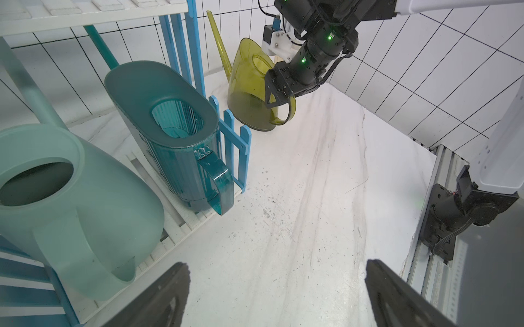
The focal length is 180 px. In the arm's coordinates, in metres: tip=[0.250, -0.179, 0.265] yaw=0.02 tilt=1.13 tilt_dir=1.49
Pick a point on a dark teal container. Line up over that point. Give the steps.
Dark teal container: pixel (170, 117)
Going straight down, the gripper lands at: (238, 296)
Offset right in the image: about -0.114 m
Offset up in the image: about 0.169 m
Image right, in the arm's axes = (cos(yaw), sin(yaw)) = (cos(0.02), sin(0.02)) = (1.000, 0.020)
Image up, in the arm's axes = (-sin(yaw), cos(yaw)) = (-0.020, 1.000)
Move = offset right * image right + offset up * image up = -0.114 * (1.000, 0.020) + 0.169 * (-0.020, 1.000) = (-0.117, 0.167) m
Goal = tip + move = (0.250, -0.179) + (-0.117, 0.167) = (0.133, -0.012) m
Distance to move = sqrt((-0.117)^2 + 0.167^2) = 0.204 m
Lined up before the move (within 0.02 m)? 0.204 >= 0.02, so no
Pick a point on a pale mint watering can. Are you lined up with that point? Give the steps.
Pale mint watering can: pixel (82, 214)
Going straight down, the gripper lands at: (238, 296)
Offset right in the image: about -0.158 m
Offset up in the image: about 0.051 m
Image right, in the arm's axes = (cos(yaw), sin(yaw)) = (cos(0.02), sin(0.02)) = (1.000, 0.020)
Image up, in the arm's axes = (-sin(yaw), cos(yaw)) = (-0.020, 1.000)
Move = offset right * image right + offset up * image up = -0.158 * (1.000, 0.020) + 0.051 * (-0.020, 1.000) = (-0.159, 0.048) m
Goal = tip + move = (0.250, -0.179) + (-0.159, 0.048) = (0.091, -0.131) m
Distance to move = sqrt((-0.159)^2 + 0.048^2) = 0.166 m
Lined up (within 0.02 m)? 0.166 >= 0.02, so no
